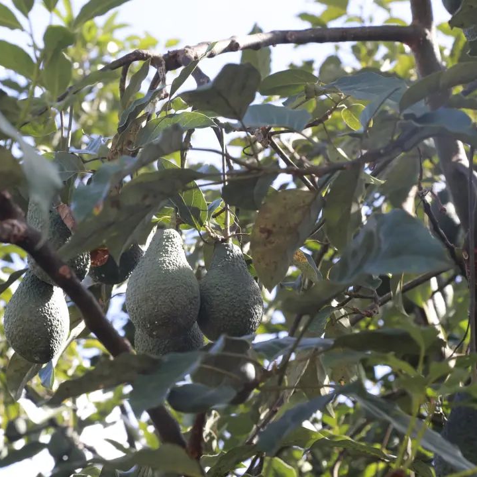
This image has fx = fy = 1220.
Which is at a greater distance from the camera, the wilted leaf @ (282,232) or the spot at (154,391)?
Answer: the wilted leaf @ (282,232)
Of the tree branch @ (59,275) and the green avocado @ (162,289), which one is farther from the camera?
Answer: the green avocado
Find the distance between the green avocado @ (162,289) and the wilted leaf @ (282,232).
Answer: 14.9cm
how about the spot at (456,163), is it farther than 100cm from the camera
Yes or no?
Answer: yes
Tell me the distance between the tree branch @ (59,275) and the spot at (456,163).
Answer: 66.9cm
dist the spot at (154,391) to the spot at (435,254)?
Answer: 24.2cm
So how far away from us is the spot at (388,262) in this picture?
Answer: 95.0cm
